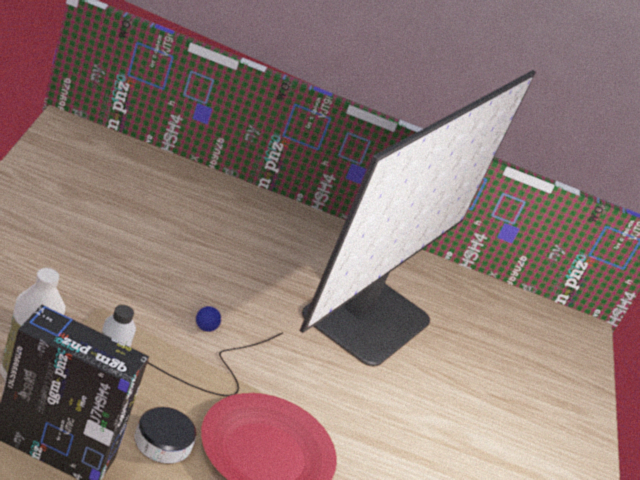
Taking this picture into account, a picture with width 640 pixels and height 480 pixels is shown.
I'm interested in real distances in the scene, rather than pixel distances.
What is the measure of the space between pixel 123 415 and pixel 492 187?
96.0 cm

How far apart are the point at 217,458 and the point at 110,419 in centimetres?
22.4

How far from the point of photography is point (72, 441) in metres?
1.57

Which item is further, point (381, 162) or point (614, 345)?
point (614, 345)

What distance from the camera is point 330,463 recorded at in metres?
1.76

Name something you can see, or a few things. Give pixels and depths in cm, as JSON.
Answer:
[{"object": "plate", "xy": [267, 440], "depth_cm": 178.0}, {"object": "box", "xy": [69, 394], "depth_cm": 153.4}]

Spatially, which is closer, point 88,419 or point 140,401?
point 88,419

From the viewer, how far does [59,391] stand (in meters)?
1.54

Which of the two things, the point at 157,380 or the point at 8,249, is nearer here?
the point at 157,380

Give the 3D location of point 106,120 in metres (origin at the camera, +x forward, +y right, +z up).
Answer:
(2.314, -0.420, 0.235)

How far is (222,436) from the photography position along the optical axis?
5.742 feet

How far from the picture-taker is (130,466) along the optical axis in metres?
1.66

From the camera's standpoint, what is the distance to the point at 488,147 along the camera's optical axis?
2.10 m

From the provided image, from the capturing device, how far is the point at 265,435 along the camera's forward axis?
178.7 centimetres

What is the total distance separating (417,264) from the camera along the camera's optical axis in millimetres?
2298

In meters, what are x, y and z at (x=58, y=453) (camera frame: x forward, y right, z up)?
(1.595, -0.354, -0.289)

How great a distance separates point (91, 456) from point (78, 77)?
935 millimetres

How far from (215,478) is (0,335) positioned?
397 mm
